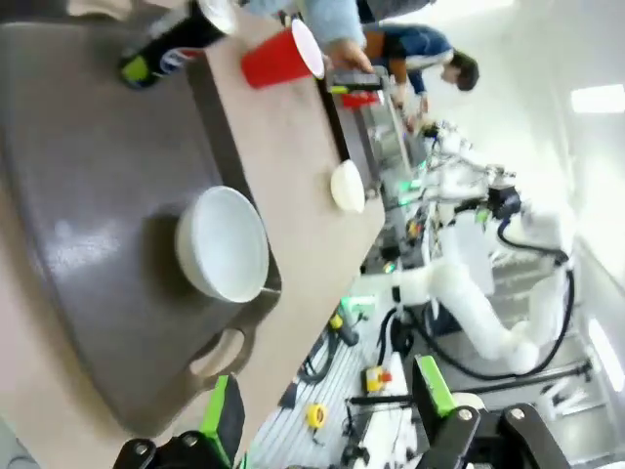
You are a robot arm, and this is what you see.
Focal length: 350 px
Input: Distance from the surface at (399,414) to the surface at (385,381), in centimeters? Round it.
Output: 28 centimeters
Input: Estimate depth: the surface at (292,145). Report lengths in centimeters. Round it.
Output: 64 centimeters
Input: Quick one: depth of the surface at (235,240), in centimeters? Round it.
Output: 38 centimeters
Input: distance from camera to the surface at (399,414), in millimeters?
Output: 1307 millimeters
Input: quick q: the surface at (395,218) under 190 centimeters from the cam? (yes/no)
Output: no
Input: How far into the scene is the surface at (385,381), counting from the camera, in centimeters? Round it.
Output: 117 centimeters
